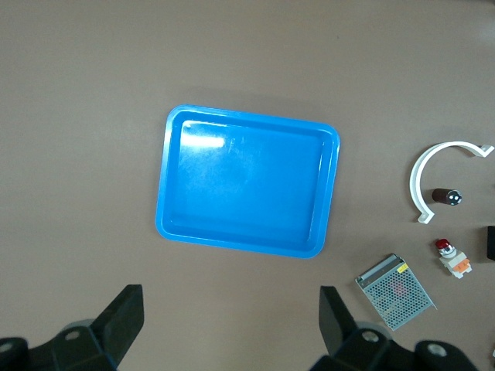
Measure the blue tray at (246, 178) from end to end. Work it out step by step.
Physical size ≈ 33.2 cm
Edge pixels: (161, 170), (331, 193)
Apparent size = √((331 − 161)² + (193 − 170)²) = 172 px
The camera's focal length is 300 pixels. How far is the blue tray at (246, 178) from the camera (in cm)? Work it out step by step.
Depth = focal length × physical size ÷ apparent size = 300 × 33.2 ÷ 172 = 57.9 cm
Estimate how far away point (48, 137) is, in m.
0.599
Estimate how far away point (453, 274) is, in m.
0.609
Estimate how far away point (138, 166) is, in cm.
60.5
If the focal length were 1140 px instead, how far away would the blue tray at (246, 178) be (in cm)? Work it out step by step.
Depth = focal length × physical size ÷ apparent size = 1140 × 33.2 ÷ 172 = 220.0 cm
